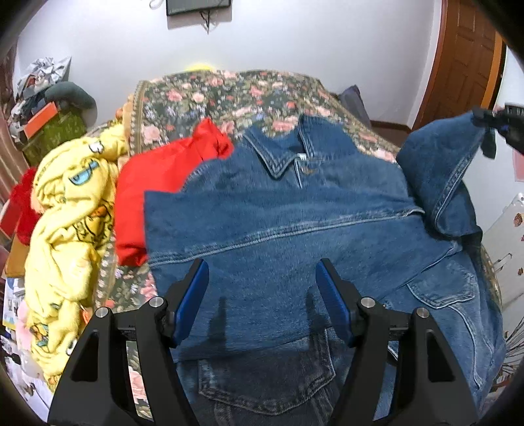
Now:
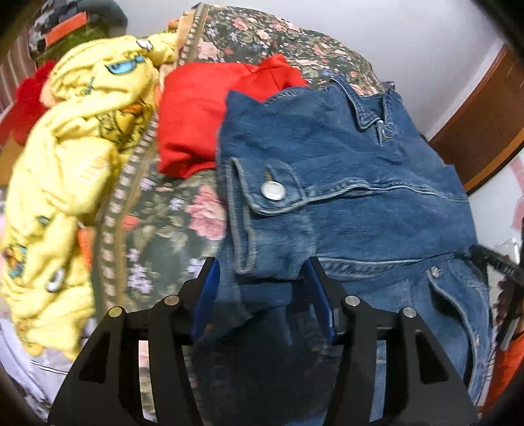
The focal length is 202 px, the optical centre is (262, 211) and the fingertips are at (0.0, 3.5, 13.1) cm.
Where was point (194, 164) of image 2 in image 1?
[143, 255]
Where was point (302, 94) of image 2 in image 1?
[207, 168]
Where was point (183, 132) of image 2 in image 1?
[129, 231]
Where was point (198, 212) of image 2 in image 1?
[149, 292]
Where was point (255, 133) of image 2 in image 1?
[166, 223]
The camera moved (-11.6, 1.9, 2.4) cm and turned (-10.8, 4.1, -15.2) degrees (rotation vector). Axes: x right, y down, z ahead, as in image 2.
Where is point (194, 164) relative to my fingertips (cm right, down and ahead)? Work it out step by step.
Same point in image 1: (143, 255)
Lens distortion: too large to triangulate
Depth ~ 21.0 cm
Right of the camera ~ -7.6 cm
Down from the camera ~ -5.1 cm
Offset = (right, down, depth) - fingertips = (-7.6, -5.1, 21.0) - (0.0, 3.5, 13.1) = (-7.6, -8.6, 7.9) cm
Is that point where the fingertips would close? no
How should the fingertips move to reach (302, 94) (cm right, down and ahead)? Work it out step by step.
Same point in image 1: (207, 168)
Lens distortion: too large to triangulate
Depth ~ 20.7 cm
Right of the camera ~ 4.7 cm
Down from the camera ~ -13.9 cm
Offset = (right, down, depth) - fingertips = (4.7, -13.9, 20.7) - (0.0, 3.5, 13.1) = (4.7, -17.4, 7.6) cm
Is that point where the fingertips would close? no
